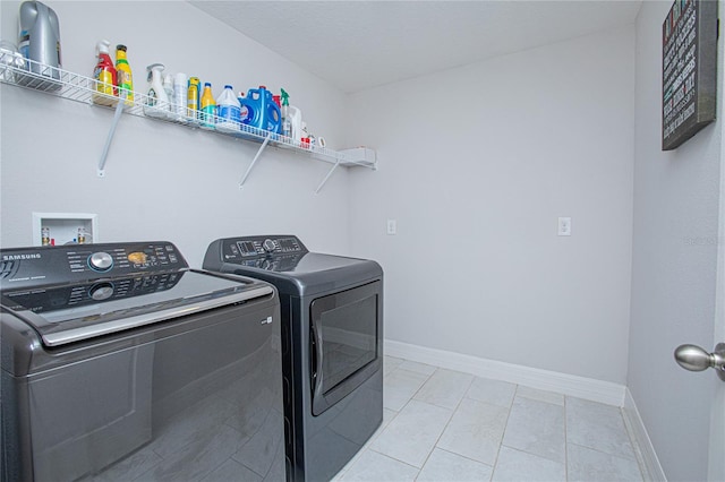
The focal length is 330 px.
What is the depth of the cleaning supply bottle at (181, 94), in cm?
158.2
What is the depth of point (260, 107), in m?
1.88
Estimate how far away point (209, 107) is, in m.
1.67
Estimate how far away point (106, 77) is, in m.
1.34
